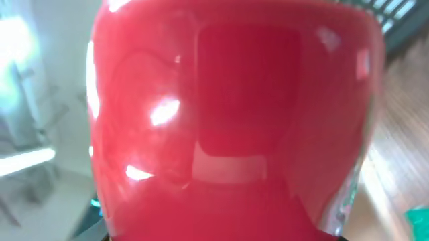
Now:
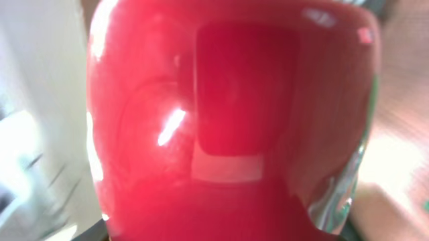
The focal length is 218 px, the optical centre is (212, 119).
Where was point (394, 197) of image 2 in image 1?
[375, 199]
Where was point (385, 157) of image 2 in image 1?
[381, 160]
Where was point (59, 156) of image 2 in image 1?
[52, 78]
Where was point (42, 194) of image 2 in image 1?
[28, 110]
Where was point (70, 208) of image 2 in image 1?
[54, 131]
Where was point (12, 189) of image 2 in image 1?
out of view
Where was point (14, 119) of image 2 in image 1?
[10, 24]
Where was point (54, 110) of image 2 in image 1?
[55, 29]
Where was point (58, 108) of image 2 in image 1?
[60, 27]
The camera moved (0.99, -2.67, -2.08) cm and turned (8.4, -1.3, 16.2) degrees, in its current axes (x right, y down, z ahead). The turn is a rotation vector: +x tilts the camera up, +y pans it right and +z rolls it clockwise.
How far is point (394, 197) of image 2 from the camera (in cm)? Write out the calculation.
Same point in image 1: (375, 199)
Lens distortion: small
Without the rotation = (375, 199) rotated by (-8.4, 1.3, -16.2) degrees = (413, 184)
Parallax in x = 413 - 394 = 19 px
Pixels from centre = 413 - 212 = 201 px
Depth = (focal length × move right - pixels from centre × move ahead) / parallax = (218 × 0.99 - 201 × (-2.08)) / 19 = (215.82 - (-418.08)) / 19 = 633.9 / 19 = 33.4 cm
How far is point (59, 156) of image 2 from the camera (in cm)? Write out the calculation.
Same point in image 1: (52, 78)
Lens distortion: small
Without the rotation = (52, 78) rotated by (-8.4, 1.3, -16.2) degrees = (59, 155)
Parallax in y = 155 - 156 = -1 px, too small to triangulate
Estimated depth ≈ 239.3 cm
